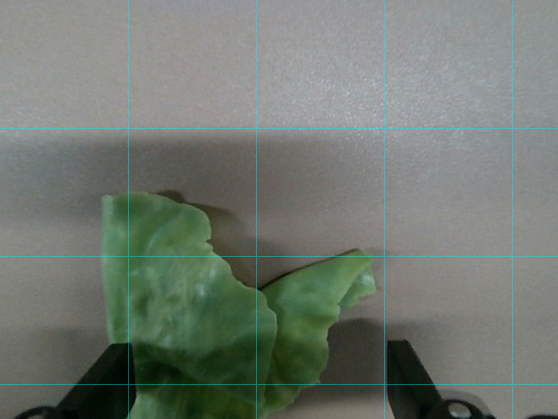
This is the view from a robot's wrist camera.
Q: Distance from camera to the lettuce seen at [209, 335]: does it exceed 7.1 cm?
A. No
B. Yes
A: B. Yes
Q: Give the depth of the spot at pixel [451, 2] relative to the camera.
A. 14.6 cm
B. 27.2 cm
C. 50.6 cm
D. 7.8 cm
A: A. 14.6 cm
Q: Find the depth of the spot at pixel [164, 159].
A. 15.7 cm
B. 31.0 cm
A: A. 15.7 cm
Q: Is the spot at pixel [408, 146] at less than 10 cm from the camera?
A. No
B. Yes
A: A. No
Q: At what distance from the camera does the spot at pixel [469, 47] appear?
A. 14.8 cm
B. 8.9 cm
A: A. 14.8 cm
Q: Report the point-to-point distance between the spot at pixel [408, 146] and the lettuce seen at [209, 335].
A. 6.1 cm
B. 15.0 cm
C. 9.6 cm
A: C. 9.6 cm
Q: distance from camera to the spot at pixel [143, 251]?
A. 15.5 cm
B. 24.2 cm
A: A. 15.5 cm
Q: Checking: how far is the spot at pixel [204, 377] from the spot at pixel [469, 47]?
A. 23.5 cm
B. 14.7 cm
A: B. 14.7 cm
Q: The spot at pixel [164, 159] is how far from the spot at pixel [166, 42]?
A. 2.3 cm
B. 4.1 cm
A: B. 4.1 cm
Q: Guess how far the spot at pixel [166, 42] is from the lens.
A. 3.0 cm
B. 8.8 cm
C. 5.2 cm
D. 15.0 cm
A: D. 15.0 cm
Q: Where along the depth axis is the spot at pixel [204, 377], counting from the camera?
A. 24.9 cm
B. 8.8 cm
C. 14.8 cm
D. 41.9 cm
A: C. 14.8 cm
